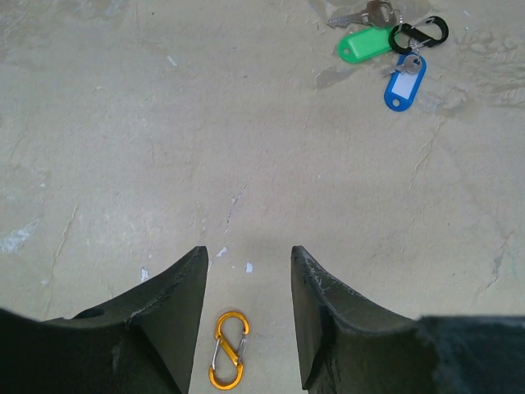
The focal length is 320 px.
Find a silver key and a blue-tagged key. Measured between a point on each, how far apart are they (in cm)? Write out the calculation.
Silver key: at (411, 66), depth ≈ 24.1 cm
Blue-tagged key: at (404, 85), depth ≈ 24.0 cm
Difference in the image plane ≈ 1.7 cm
Depth difference = 24.1 - 24.0 = 0.1 cm
Total distance = sqrt(difference in the image plane^2 + depth difference^2) = sqrt(1.7^2 + 0.1^2) = 1.7 cm
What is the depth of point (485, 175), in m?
0.244
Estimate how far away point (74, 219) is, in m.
0.215
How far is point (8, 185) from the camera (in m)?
0.212
